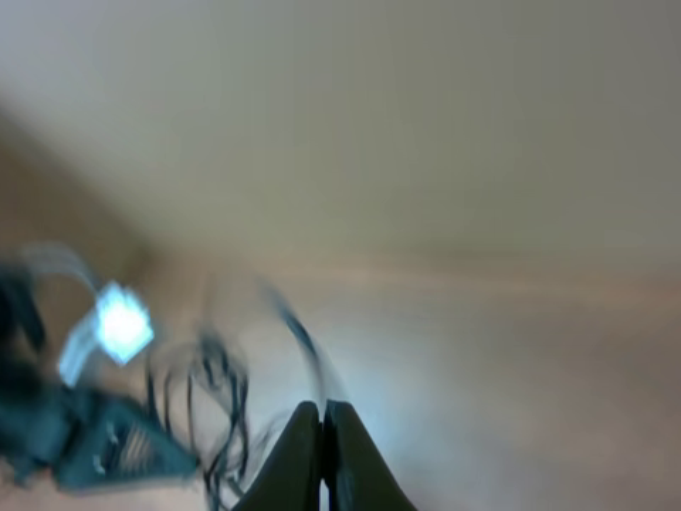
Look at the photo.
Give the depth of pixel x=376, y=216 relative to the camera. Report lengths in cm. Roughly 55.7 cm.
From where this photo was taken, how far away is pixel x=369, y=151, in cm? Around 47.1 cm.
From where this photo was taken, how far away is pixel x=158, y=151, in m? 0.673 m from the camera.
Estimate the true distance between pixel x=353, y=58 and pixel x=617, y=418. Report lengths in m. Roughly 0.351 m.
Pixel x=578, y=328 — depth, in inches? Its depth is about 16.0 in.
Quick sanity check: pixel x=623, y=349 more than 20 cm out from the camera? yep
